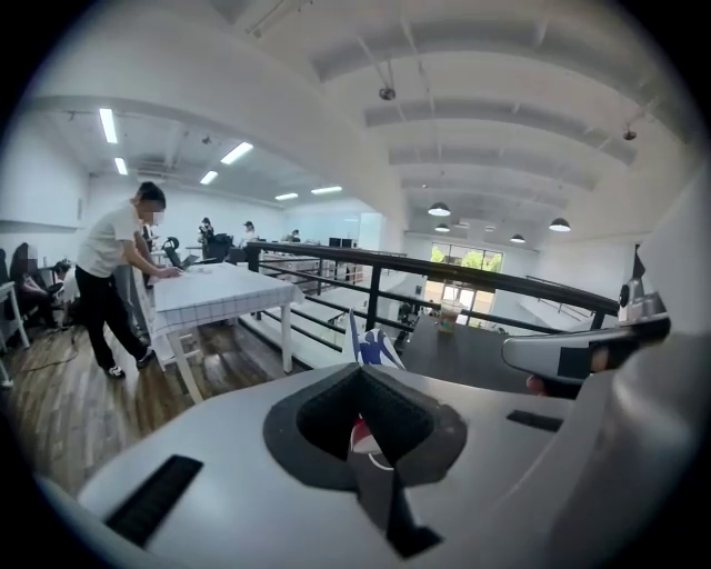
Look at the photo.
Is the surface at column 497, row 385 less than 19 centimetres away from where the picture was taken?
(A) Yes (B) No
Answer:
B
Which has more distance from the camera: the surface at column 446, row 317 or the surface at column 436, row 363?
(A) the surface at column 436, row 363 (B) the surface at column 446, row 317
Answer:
B
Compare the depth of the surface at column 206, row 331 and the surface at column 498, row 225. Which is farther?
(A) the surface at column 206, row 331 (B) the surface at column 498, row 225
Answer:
B
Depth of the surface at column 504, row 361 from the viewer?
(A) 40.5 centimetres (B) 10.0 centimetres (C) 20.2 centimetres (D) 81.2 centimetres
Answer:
A
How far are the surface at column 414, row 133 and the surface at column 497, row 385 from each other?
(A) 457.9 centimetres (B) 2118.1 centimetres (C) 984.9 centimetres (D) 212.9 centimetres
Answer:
A
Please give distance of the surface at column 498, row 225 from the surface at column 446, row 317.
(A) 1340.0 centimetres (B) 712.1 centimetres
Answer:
B
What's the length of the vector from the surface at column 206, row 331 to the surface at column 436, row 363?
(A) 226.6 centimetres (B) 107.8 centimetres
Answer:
A
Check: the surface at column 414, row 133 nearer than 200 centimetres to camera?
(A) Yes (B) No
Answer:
B
